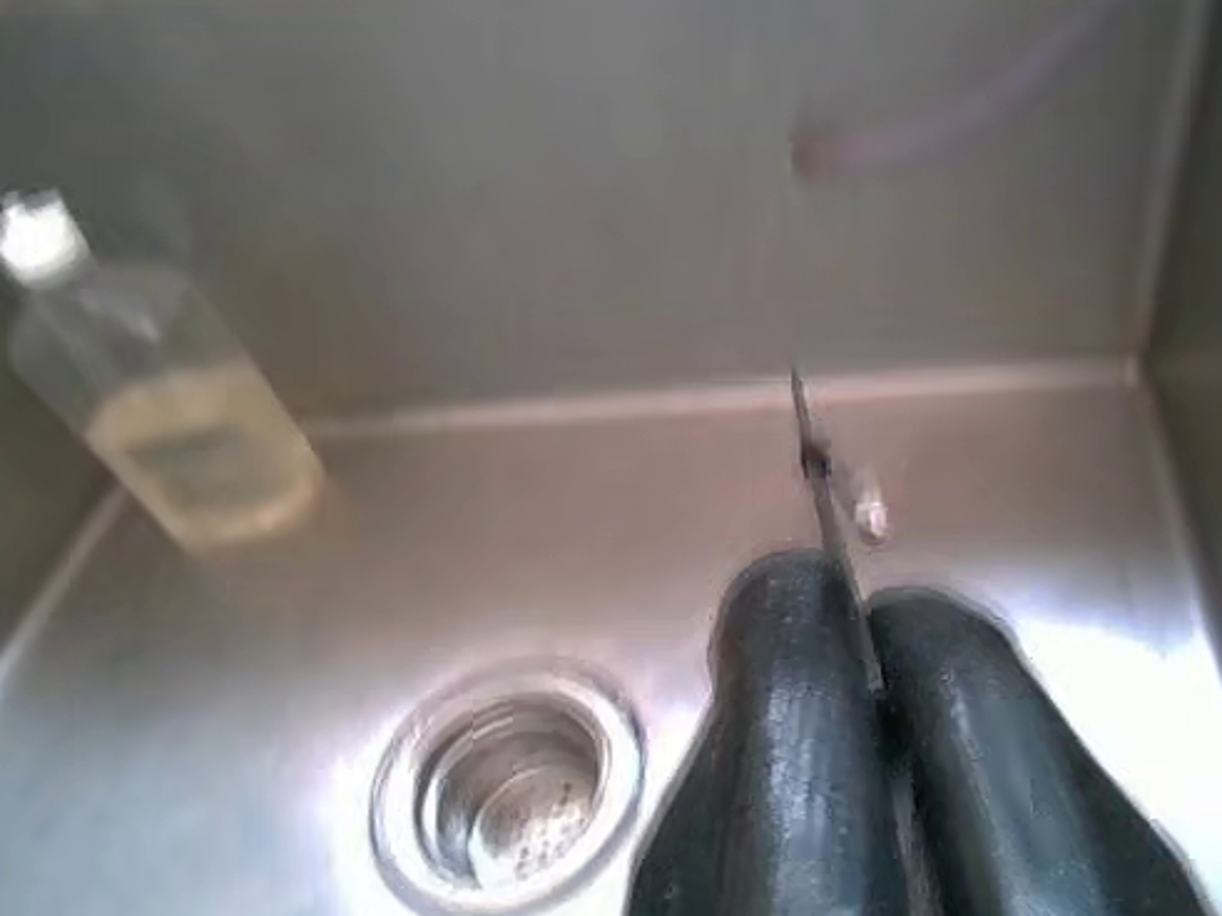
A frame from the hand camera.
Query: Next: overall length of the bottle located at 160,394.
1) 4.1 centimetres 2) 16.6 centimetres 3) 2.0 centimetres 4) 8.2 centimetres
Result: 2
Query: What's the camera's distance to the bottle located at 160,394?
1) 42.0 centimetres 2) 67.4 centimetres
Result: 1
